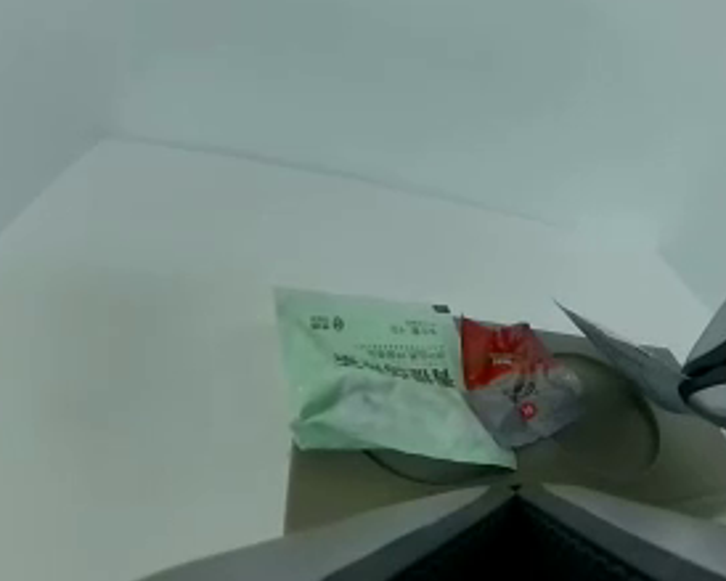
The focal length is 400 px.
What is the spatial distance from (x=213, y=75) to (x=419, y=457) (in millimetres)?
432

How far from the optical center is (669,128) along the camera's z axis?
0.414m

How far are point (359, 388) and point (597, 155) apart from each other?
476 mm

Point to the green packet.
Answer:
(366, 375)

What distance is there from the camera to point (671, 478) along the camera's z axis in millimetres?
144

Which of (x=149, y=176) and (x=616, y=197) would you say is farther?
(x=616, y=197)

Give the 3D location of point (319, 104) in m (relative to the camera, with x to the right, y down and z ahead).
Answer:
(-0.055, -0.200, 0.432)

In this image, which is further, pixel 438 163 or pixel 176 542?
pixel 438 163

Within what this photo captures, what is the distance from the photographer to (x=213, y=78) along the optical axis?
0.415 meters

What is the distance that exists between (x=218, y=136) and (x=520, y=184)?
36.7 cm

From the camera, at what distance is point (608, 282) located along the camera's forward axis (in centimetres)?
41.9

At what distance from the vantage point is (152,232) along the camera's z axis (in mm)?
332

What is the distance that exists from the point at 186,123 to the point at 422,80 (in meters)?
0.263

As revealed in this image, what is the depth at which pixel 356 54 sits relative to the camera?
398 mm

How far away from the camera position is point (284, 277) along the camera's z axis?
32.1cm

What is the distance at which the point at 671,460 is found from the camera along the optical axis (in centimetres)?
15.3

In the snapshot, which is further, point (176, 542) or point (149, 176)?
point (149, 176)

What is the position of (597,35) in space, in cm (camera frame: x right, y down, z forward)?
(24.6, -30.2, 35.9)
